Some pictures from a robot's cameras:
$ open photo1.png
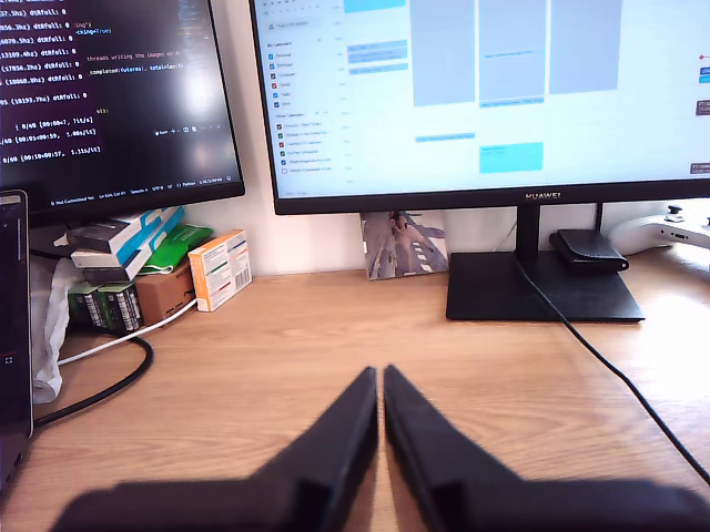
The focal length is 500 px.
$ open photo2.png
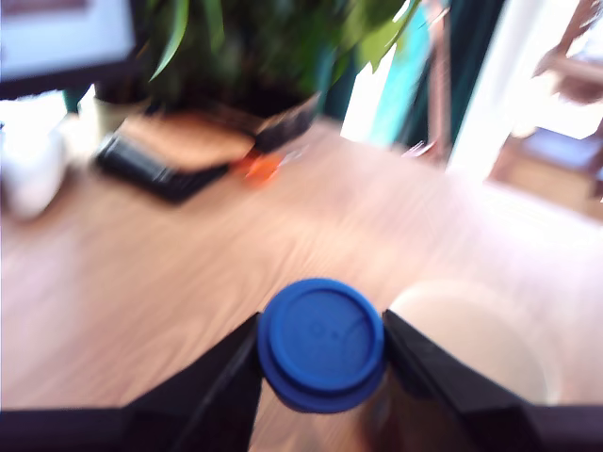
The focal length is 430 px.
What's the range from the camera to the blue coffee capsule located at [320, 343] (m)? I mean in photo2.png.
0.11
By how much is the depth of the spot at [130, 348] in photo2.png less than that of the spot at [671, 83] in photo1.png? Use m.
0.16
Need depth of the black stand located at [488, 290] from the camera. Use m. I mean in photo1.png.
0.54
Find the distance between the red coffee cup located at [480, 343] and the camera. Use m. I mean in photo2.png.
0.24
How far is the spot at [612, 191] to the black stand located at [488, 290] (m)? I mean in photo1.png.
0.15
